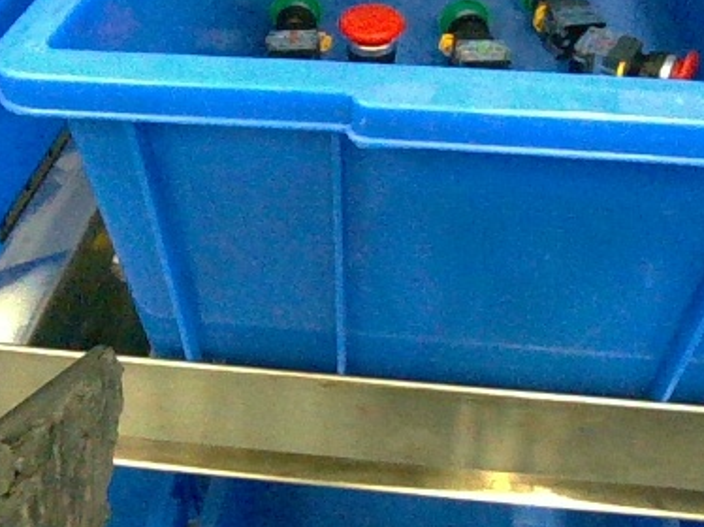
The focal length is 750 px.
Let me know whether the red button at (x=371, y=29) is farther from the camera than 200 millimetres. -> Yes
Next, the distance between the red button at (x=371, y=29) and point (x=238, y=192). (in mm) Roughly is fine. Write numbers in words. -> Two hundred eighty-seven millimetres
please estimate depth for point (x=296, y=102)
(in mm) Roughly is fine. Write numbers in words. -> Two hundred twelve millimetres
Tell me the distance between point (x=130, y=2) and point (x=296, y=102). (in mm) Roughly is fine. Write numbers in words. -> One hundred twenty-one millimetres
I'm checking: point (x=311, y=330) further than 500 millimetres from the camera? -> No
